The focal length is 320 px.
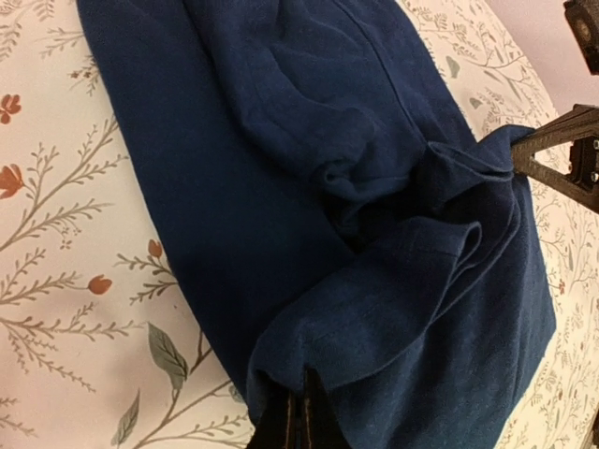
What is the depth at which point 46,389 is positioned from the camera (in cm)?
8.8

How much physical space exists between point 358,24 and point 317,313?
188 millimetres

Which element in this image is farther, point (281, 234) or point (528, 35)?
point (528, 35)

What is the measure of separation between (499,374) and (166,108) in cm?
21.4

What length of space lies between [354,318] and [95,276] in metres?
0.101

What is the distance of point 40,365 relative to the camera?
0.090m

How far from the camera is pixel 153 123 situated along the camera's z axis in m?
0.127

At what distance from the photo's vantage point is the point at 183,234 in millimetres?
124

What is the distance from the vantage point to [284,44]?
0.155 m

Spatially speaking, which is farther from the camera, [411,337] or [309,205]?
[309,205]

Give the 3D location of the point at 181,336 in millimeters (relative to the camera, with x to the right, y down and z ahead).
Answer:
(-46, 47, 117)

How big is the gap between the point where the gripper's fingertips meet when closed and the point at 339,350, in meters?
0.018

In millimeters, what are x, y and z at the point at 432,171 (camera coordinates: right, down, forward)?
(63, -22, 137)

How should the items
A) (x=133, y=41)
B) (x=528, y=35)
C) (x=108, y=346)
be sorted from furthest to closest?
(x=528, y=35)
(x=133, y=41)
(x=108, y=346)

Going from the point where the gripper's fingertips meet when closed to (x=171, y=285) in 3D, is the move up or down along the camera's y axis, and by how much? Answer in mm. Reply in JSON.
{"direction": "up", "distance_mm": 25}

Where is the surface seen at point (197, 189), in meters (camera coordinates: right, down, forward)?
(-0.041, -0.013, 0.128)

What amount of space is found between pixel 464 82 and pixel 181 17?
0.791ft

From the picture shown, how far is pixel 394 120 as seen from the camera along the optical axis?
6.75 inches

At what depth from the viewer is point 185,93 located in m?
0.133

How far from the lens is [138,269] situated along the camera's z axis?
0.116 m

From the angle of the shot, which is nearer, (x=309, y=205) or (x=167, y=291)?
(x=167, y=291)

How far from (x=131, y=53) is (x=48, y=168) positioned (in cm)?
6.9

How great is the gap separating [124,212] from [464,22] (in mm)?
400

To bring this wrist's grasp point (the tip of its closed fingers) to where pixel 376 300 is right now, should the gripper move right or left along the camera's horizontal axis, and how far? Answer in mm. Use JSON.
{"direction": "right", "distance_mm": 29}

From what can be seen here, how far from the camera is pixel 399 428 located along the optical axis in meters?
0.124

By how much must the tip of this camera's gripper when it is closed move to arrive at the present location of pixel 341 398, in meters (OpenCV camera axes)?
(0.017, 0.017, 0.016)

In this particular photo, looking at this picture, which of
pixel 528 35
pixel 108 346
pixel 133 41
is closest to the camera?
pixel 108 346
